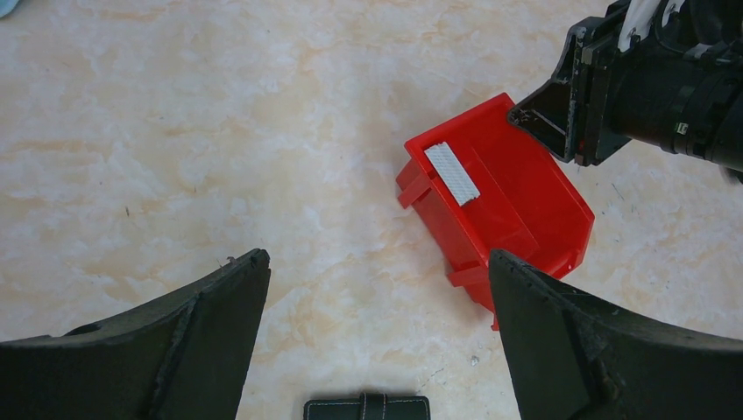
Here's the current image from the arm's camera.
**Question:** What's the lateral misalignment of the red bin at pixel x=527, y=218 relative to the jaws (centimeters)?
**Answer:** Right 14.6 cm

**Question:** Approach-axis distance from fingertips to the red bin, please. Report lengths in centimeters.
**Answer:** Approx. 15.0 cm

